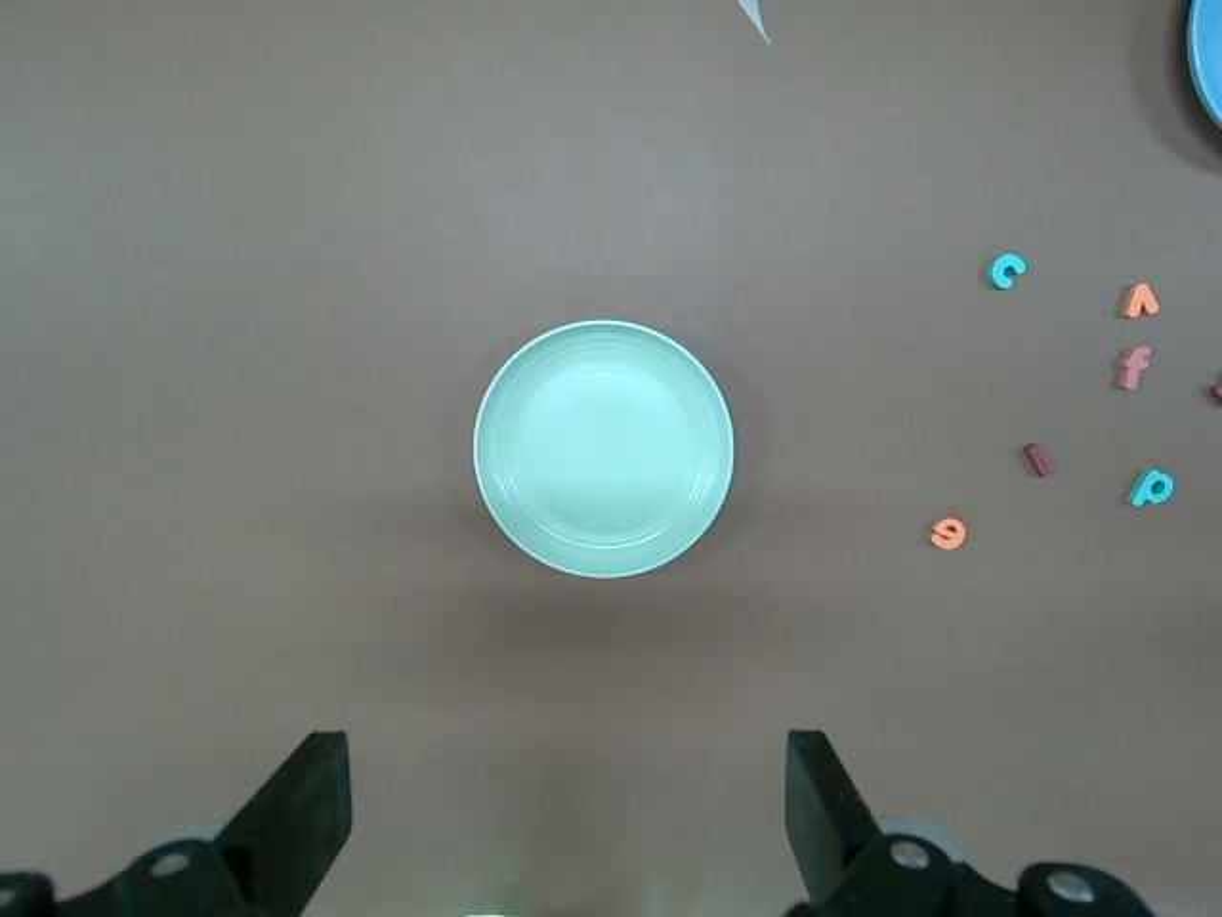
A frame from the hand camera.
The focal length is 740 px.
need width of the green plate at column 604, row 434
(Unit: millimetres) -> ~195 mm
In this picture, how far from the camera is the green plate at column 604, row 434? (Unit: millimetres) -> ~576 mm
